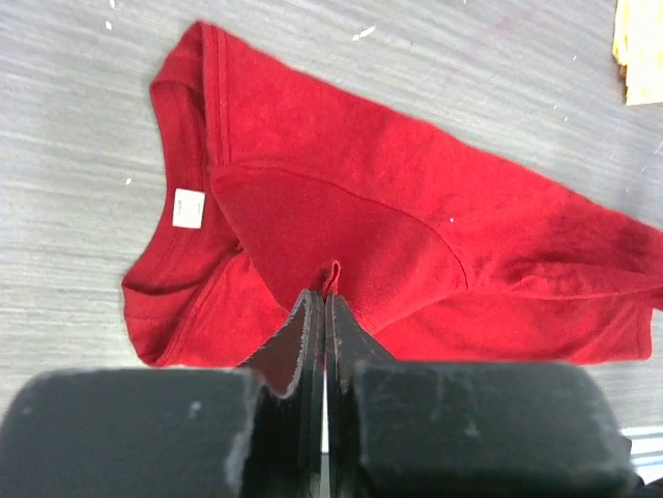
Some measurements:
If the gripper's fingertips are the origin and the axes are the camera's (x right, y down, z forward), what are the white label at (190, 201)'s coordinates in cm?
(-10.1, -5.4, 14.8)
